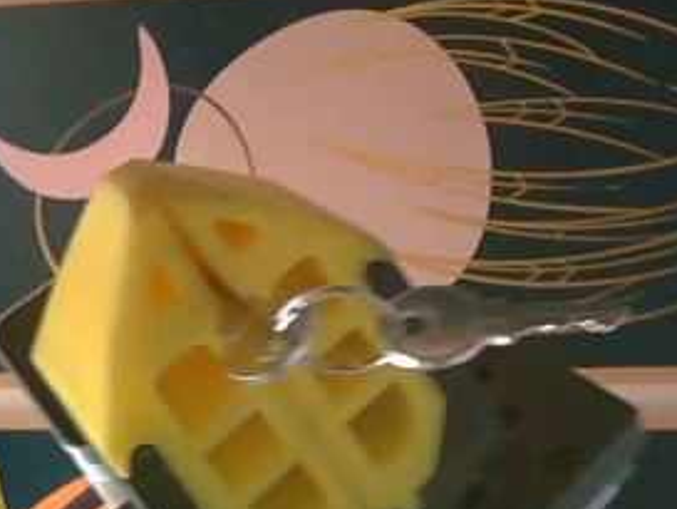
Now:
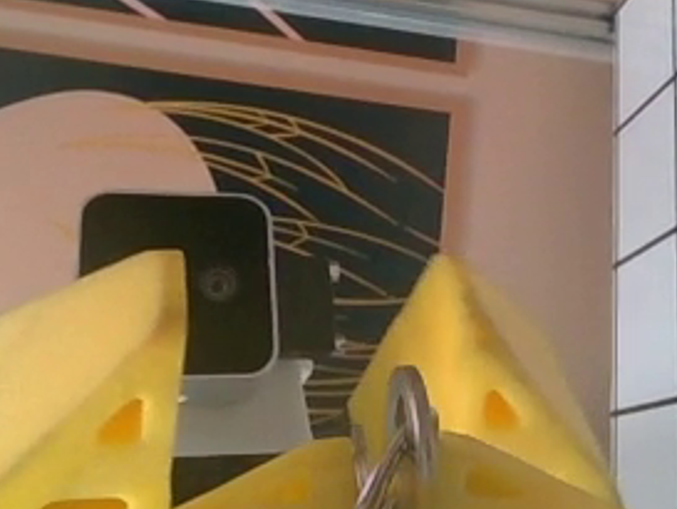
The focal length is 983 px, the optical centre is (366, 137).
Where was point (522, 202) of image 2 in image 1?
out of view
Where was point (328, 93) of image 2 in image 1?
out of view
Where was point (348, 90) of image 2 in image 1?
out of view
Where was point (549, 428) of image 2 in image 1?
moved
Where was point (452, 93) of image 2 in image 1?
out of view
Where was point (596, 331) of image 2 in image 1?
out of view
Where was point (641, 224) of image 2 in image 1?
out of view
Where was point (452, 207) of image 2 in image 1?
out of view
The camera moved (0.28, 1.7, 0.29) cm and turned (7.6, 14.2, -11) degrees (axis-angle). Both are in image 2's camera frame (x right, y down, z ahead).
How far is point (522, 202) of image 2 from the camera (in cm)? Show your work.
Match in image 1: out of view, so can't triangulate
Depth by eye ≈ 77.9 cm
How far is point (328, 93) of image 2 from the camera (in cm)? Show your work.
Match in image 1: out of view, so can't triangulate
Depth by eye ≈ 79.1 cm
